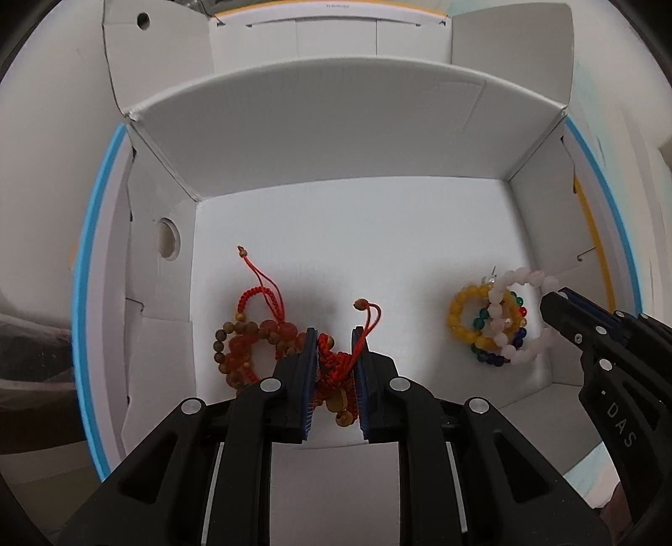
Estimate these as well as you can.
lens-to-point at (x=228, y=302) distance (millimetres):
196
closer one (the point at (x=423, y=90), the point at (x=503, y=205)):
point at (x=423, y=90)
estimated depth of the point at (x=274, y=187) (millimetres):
220
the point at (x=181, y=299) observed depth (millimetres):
182
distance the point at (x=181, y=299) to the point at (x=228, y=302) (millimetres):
40
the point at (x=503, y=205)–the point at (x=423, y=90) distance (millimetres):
156
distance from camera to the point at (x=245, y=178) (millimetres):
202
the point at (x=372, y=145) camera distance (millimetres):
182
